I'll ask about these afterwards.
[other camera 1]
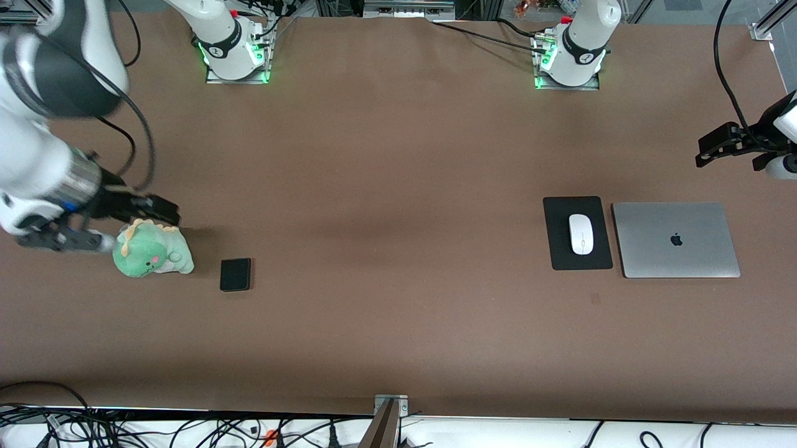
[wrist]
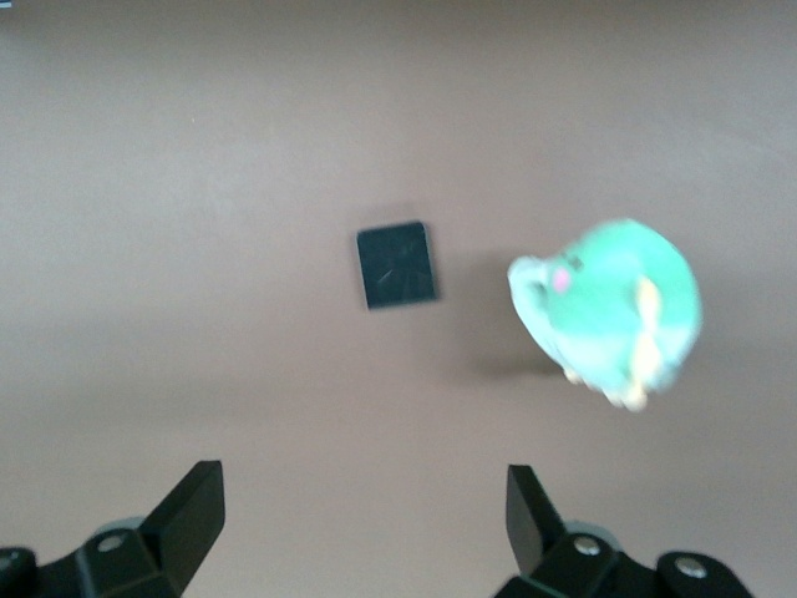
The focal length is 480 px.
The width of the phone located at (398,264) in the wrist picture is 0.07 metres.
